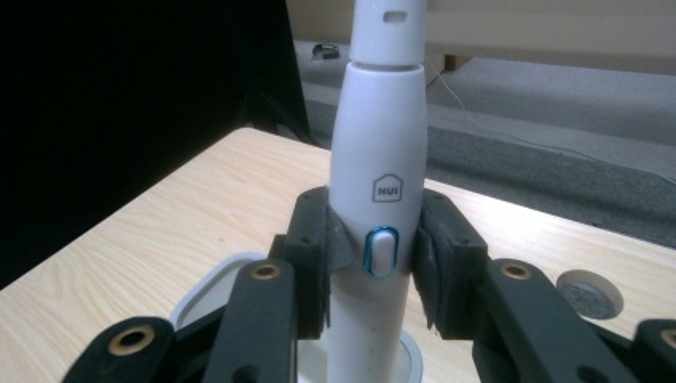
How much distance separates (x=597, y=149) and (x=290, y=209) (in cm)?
147.9

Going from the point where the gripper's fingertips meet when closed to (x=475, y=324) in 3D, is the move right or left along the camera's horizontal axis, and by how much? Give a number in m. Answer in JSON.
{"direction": "right", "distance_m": 0.021}

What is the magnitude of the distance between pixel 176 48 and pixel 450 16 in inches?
40.74

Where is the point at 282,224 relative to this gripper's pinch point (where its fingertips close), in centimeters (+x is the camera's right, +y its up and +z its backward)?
(-7.5, -3.4, -31.2)

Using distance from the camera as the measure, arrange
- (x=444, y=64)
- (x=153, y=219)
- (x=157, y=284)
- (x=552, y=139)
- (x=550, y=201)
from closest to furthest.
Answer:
1. (x=157, y=284)
2. (x=153, y=219)
3. (x=550, y=201)
4. (x=552, y=139)
5. (x=444, y=64)

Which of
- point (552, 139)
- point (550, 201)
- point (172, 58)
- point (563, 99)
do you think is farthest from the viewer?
point (563, 99)

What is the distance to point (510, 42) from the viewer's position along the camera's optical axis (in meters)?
1.327

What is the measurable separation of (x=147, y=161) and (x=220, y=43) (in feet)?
1.612

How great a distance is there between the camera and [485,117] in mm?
1672

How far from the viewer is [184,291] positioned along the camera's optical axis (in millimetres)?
370

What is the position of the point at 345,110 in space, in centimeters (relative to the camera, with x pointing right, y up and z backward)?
(0.2, 1.9, -8.3)

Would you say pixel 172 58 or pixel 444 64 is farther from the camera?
pixel 444 64

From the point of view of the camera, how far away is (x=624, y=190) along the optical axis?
124.8cm

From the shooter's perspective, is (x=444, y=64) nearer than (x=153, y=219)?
No

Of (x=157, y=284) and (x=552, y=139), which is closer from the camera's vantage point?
(x=157, y=284)

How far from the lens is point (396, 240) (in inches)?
3.53

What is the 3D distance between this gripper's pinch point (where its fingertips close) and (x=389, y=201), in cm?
2.8

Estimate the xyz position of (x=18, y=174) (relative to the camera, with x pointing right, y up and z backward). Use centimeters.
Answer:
(-76.0, 3.9, -81.9)

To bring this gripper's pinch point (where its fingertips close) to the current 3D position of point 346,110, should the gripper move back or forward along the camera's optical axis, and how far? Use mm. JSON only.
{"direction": "back", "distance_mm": 29}

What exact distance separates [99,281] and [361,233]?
426 millimetres

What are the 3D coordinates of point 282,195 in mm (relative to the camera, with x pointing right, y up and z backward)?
(-73, -6, -464)

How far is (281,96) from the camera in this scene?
57.38 inches

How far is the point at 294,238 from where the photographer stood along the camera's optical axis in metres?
0.076

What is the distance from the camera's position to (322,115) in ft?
6.134

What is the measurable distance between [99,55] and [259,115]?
2.211 ft

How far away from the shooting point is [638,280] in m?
0.308

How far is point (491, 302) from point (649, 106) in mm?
2067
